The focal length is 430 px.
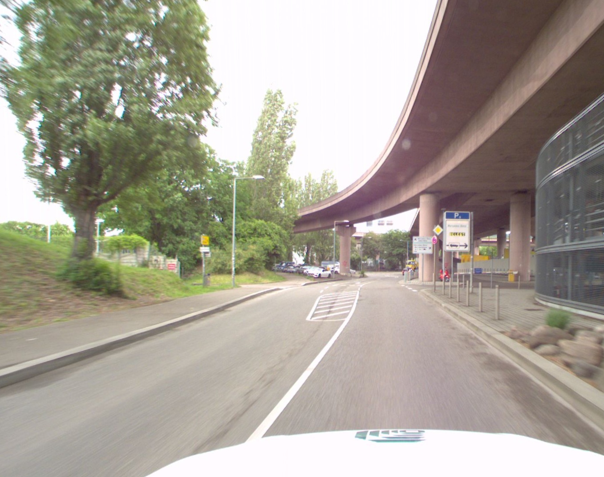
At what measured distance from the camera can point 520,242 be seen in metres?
39.0

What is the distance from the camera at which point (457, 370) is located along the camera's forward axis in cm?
605

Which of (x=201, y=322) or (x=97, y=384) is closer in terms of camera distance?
(x=97, y=384)

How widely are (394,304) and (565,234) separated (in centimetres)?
728

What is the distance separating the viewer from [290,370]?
6.62m

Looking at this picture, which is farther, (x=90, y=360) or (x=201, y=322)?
(x=201, y=322)

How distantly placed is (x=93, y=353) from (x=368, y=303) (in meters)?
11.7

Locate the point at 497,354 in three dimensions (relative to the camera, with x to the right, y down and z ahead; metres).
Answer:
(3.41, 1.98, 6.83)

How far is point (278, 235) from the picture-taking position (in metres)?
51.3

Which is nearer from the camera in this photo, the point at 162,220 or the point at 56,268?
the point at 56,268

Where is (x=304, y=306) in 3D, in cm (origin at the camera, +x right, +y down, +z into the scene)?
(26, 273, 1751)

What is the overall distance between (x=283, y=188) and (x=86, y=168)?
3882cm

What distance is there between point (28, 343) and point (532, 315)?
38.9 feet

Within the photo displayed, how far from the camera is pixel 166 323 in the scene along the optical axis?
12275mm

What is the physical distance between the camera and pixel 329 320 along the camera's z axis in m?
12.8

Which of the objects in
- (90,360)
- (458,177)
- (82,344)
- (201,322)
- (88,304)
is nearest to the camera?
(90,360)

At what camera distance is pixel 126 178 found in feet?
62.7

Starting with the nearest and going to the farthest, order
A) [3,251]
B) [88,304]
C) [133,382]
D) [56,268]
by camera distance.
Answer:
[133,382] → [88,304] → [3,251] → [56,268]

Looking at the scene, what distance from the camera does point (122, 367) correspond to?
300 inches

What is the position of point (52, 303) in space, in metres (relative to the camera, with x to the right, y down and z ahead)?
(-7.94, 2.17, 15.95)

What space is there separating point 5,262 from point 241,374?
14.3 meters

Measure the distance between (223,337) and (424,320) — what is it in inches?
217

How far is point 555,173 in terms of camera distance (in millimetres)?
13618
